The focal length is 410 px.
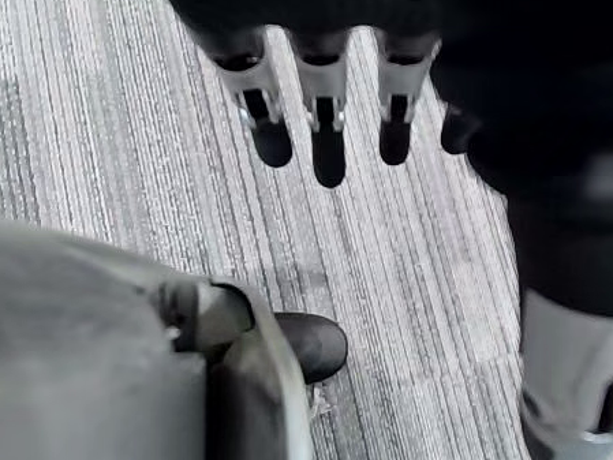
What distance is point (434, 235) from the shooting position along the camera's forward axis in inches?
16.71

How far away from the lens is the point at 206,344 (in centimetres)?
8.7

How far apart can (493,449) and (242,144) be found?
1.268 ft

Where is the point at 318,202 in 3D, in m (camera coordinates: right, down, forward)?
(0.013, -0.027, 0.411)

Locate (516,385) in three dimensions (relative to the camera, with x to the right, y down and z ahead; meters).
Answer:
(0.219, 0.162, 0.396)

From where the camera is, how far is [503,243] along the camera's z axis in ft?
1.433

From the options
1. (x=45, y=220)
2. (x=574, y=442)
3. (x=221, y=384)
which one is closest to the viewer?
(x=574, y=442)

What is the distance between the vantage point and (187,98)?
0.413 metres

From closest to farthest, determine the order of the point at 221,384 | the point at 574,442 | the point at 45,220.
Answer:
1. the point at 574,442
2. the point at 221,384
3. the point at 45,220

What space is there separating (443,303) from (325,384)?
144 mm

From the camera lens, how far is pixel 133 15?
0.426 metres

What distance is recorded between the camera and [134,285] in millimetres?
83

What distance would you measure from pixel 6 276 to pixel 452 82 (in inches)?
2.86

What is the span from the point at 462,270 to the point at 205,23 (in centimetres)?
39.1

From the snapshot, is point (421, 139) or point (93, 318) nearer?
point (93, 318)

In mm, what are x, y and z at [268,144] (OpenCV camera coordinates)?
(-15, -35, 174)

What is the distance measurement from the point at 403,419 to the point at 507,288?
0.181 meters

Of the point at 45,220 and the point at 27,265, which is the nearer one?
the point at 27,265

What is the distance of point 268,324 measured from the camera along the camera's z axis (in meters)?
0.087

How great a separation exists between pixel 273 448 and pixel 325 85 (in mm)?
106

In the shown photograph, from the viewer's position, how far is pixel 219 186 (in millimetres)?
396

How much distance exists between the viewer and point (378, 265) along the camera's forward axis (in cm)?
40.5

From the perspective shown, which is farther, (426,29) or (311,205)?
(311,205)
